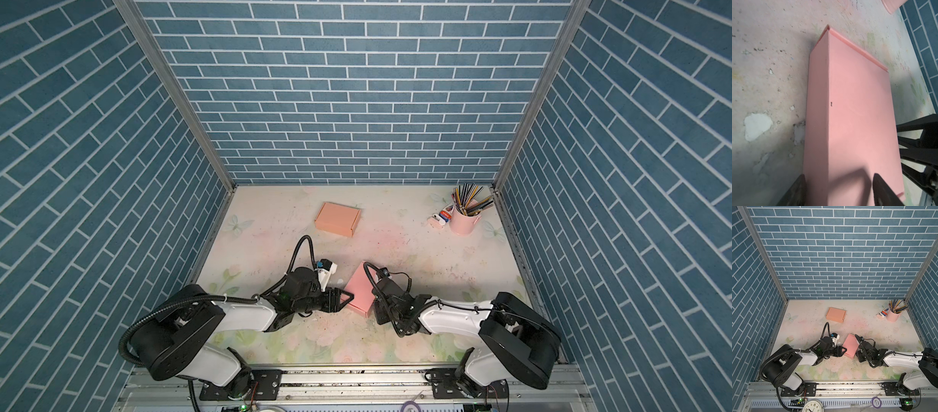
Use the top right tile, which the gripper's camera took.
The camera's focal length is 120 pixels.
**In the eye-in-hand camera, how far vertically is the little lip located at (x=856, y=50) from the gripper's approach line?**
88mm up.

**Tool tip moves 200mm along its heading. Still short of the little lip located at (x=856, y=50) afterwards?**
No.

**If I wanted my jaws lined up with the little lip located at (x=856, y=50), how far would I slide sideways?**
21mm right.

